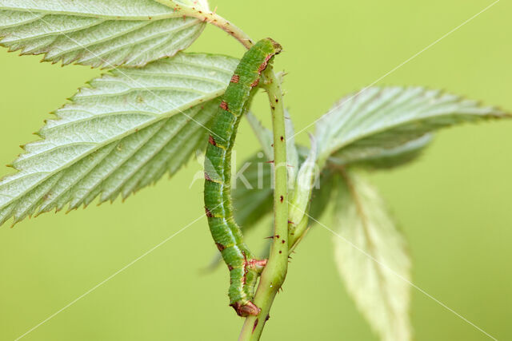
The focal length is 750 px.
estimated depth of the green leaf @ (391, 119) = 7.4 cm
